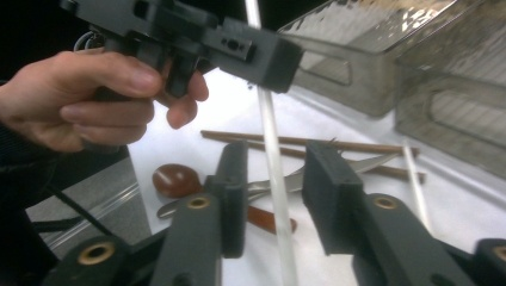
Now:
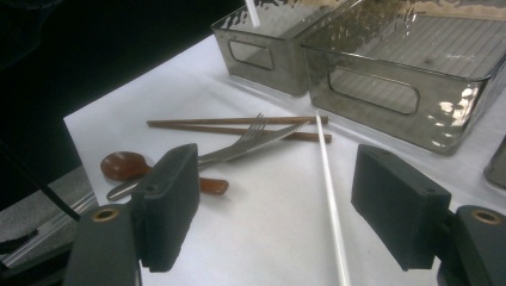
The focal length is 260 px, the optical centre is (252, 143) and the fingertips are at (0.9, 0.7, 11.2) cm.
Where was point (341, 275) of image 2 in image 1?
out of view
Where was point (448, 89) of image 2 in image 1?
out of view
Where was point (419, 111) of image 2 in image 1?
out of view
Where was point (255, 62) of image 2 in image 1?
[326, 74]
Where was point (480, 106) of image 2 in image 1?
out of view
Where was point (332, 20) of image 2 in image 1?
[433, 32]
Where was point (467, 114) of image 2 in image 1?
out of view
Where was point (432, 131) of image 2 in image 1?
out of view
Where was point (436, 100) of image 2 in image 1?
out of view
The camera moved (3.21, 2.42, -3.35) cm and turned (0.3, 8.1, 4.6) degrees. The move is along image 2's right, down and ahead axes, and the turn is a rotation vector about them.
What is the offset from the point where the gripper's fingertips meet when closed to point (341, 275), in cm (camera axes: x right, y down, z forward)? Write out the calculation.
Match in image 1: out of view, so can't triangulate
Estimated depth ≈ 17.5 cm
Right of the camera = (x − centre x) × depth / focal length = (341 − 252) × 17.5 / 260 = 6.0 cm
Down from the camera = (y − centre y) × depth / focal length = (275 − 143) × 17.5 / 260 = 8.9 cm
Offset = (right, down, depth) − fingertips = (6.0, 8.9, 17.5) − (0.9, 0.7, 11.2) = (5.1, 8.2, 6.3) cm
Would closing now pinch that exact spot? no
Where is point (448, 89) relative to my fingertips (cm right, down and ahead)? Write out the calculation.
Match in image 1: out of view, so can't triangulate
Estimated depth ≈ 17.9 cm
Right of the camera = (x − centre x) × depth / focal length = (448 − 252) × 17.9 / 260 = 13.5 cm
Down from the camera = (y − centre y) × depth / focal length = (89 − 143) × 17.9 / 260 = -3.7 cm
Offset = (right, down, depth) − fingertips = (13.5, -3.7, 17.9) − (0.9, 0.7, 11.2) = (12.6, -4.4, 6.7) cm
Would closing now pinch that exact spot? no
